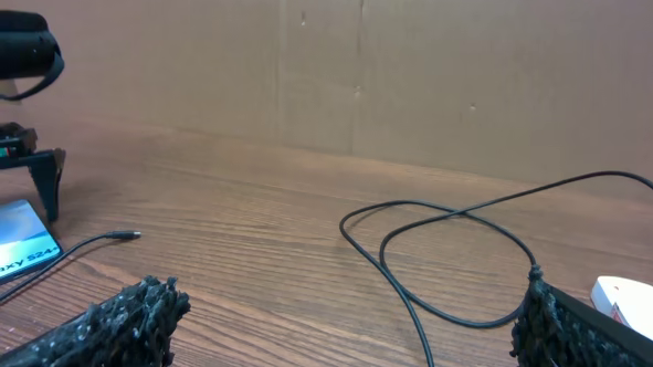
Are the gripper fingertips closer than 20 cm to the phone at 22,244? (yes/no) No
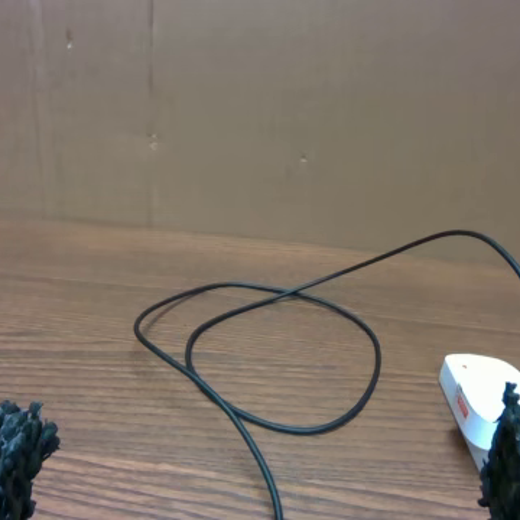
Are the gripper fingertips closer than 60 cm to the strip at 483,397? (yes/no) Yes
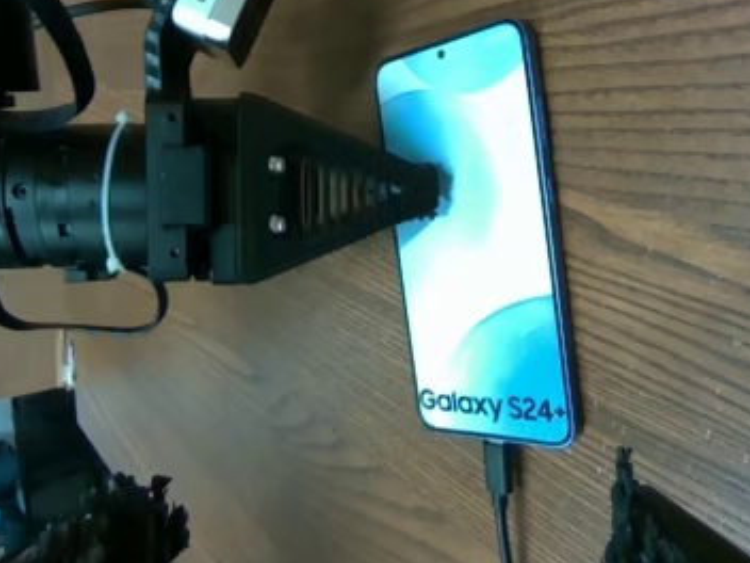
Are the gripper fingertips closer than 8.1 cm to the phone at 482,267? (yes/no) No
